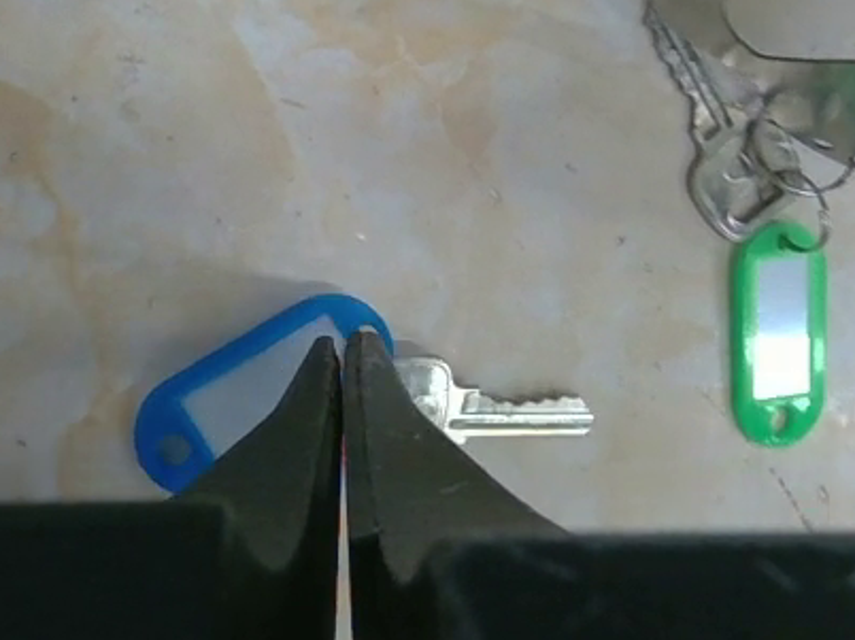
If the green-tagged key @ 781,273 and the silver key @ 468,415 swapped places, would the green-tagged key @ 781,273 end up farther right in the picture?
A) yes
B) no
B)
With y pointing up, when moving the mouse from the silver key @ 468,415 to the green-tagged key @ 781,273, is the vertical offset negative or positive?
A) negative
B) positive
B)
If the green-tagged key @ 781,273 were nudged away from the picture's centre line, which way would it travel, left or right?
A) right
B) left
A)
